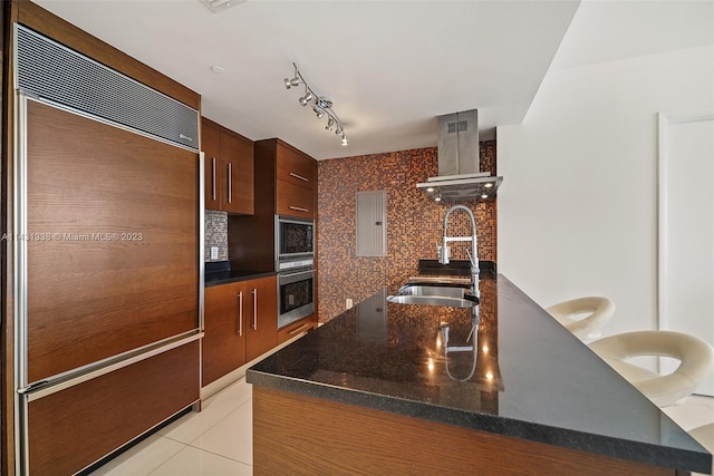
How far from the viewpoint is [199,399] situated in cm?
199

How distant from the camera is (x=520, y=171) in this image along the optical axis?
8.32ft

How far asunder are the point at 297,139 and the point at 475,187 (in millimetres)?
1816

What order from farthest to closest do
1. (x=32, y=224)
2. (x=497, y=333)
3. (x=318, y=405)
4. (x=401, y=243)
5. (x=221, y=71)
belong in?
(x=401, y=243), (x=221, y=71), (x=32, y=224), (x=497, y=333), (x=318, y=405)

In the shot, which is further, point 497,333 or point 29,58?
point 29,58

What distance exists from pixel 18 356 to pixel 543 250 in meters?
3.22

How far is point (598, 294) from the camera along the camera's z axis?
90.2 inches

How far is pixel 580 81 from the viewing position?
2354 millimetres

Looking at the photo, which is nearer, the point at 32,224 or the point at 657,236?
the point at 32,224

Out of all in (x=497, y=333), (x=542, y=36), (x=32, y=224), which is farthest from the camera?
(x=542, y=36)

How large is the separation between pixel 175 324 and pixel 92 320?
457 millimetres

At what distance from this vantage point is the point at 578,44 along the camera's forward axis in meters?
2.07

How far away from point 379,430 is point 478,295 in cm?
122

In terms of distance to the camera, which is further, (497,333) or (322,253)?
(322,253)

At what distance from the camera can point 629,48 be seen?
6.95ft

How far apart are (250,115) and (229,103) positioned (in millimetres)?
235

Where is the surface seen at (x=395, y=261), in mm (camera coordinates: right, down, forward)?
(457, 278, 3445)

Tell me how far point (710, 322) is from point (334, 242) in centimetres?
334

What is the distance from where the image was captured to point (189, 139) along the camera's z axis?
6.26ft

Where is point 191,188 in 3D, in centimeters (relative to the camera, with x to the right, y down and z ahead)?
(-109, -32, 192)

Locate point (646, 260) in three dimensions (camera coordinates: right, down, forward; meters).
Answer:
(2.22, 0.17, 2.22)

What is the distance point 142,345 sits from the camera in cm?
160

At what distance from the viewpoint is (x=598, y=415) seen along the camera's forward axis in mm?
495
